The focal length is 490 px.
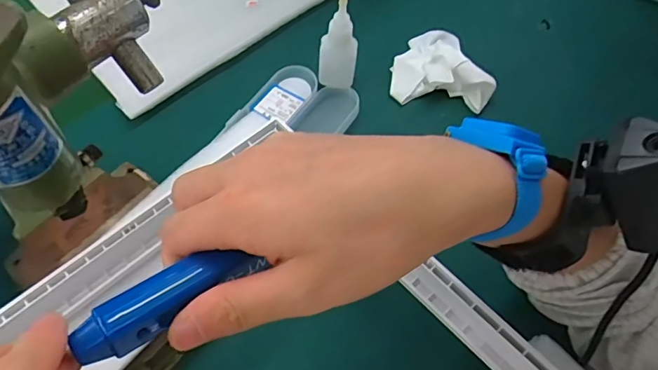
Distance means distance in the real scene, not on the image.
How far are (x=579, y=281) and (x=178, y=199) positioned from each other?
9.09 inches

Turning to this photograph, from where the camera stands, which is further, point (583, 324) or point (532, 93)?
point (532, 93)

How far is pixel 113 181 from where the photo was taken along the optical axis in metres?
0.395

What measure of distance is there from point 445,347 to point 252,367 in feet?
0.455

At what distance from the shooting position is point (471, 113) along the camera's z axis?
47.3 cm

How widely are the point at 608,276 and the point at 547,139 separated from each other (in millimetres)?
474

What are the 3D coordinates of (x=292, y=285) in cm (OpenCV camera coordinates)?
(-1.4, 3.9, 19.3)

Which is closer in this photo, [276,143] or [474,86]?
[276,143]

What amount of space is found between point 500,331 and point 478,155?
150mm

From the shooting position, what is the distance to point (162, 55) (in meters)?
0.485

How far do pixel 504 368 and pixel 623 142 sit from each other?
17.0 centimetres

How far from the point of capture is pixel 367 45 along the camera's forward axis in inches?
20.37

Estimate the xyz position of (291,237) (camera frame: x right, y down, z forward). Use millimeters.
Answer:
(-14, 20, 190)

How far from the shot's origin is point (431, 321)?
34.0cm

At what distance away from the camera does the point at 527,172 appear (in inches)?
8.23

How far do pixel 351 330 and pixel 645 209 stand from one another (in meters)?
0.207

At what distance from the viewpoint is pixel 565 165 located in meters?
0.252

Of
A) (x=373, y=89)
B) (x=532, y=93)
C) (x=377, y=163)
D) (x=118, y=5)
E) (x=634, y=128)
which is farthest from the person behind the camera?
(x=532, y=93)

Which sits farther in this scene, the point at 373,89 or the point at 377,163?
the point at 373,89

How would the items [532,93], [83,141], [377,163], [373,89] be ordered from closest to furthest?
[377,163], [83,141], [373,89], [532,93]

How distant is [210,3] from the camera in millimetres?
524

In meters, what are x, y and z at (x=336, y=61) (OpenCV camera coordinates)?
(0.007, -0.116, 0.462)

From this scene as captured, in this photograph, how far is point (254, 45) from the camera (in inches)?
19.70
